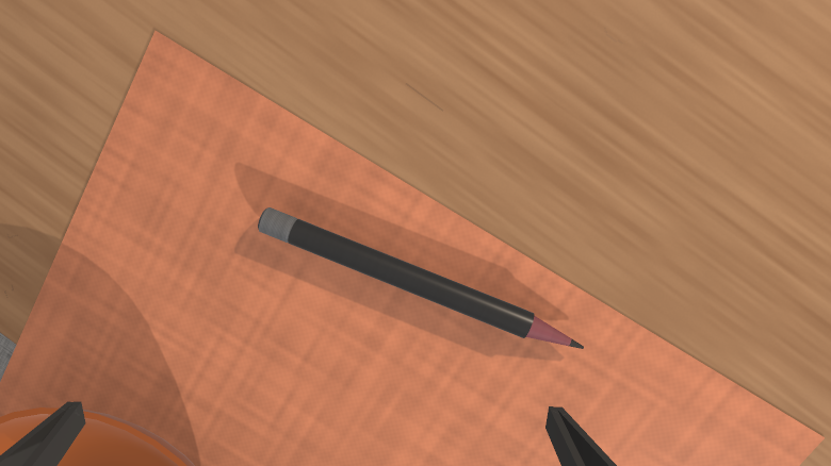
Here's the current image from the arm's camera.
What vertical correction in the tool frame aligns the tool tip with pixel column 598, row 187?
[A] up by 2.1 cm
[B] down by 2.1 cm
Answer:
A
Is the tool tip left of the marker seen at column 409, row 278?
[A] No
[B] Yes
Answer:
B
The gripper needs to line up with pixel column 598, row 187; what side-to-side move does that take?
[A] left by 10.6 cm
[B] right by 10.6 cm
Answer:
B
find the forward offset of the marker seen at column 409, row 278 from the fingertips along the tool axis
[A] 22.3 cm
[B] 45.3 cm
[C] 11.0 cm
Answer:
C
